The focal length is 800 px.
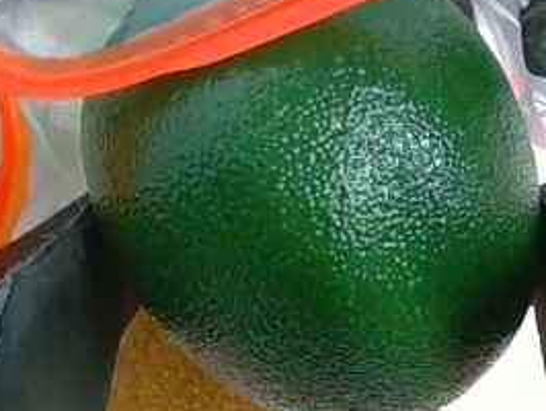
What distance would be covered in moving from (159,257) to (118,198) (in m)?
0.011

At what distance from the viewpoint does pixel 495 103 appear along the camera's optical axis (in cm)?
11.8

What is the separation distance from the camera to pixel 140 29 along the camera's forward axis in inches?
4.47

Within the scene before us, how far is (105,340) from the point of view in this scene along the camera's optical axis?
0.136 m

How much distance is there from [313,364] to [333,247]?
18 mm

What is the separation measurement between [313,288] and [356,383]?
1.7 cm

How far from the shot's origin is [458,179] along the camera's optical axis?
110 millimetres

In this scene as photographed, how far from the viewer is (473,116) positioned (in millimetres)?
113

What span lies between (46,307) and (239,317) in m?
0.025

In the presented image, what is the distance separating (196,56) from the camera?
107mm

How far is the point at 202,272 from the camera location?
0.368 ft

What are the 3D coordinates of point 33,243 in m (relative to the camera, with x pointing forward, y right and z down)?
(0.117, -0.033, 0.005)

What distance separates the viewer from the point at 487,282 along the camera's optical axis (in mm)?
115

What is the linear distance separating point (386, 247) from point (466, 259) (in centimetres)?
1.3

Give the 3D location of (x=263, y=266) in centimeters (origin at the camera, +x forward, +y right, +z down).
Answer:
(10.8, -0.1, 0.8)

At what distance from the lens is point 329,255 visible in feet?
0.349

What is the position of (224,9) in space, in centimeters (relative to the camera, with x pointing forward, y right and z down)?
(10.6, -0.6, -2.6)
